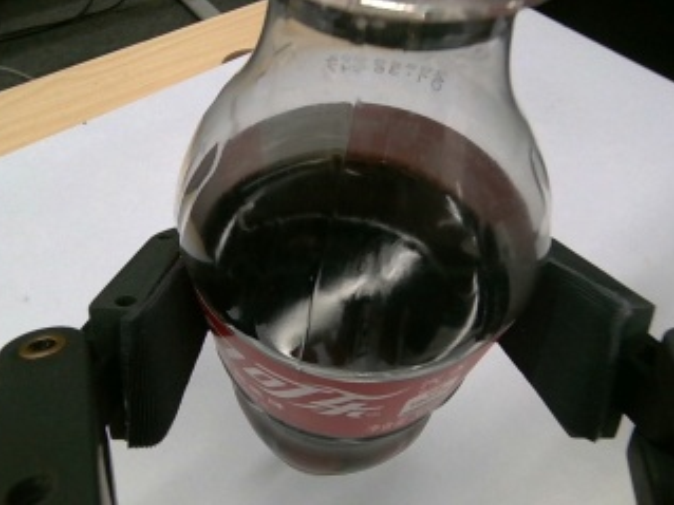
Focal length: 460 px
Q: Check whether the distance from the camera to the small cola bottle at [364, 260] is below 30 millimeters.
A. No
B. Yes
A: A.
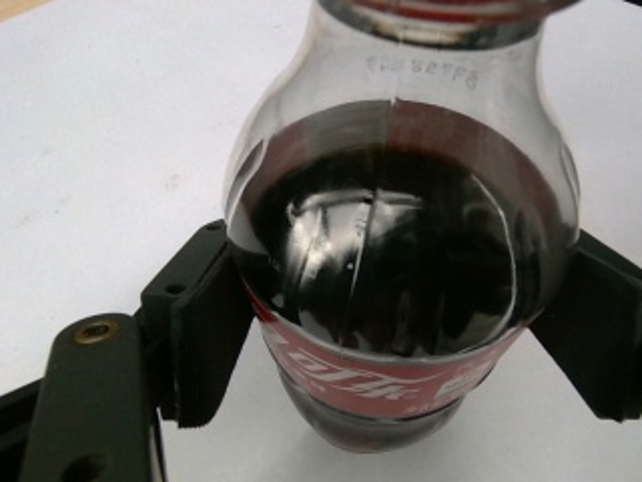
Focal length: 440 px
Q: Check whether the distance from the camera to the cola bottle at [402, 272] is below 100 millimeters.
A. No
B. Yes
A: B.
